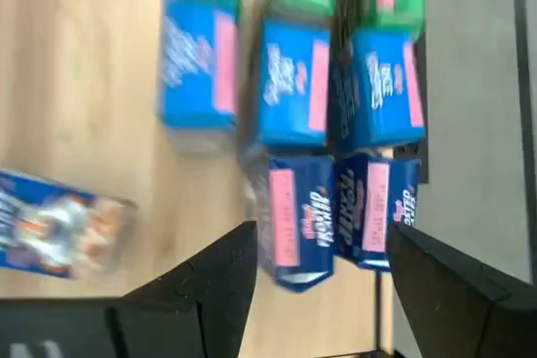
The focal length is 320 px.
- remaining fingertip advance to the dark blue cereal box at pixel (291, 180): 3.2 inches
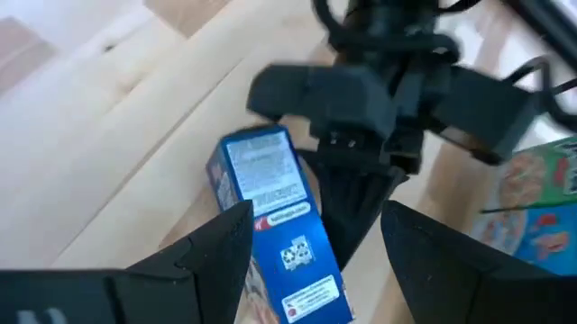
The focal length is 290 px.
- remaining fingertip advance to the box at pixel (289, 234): 1.4 inches
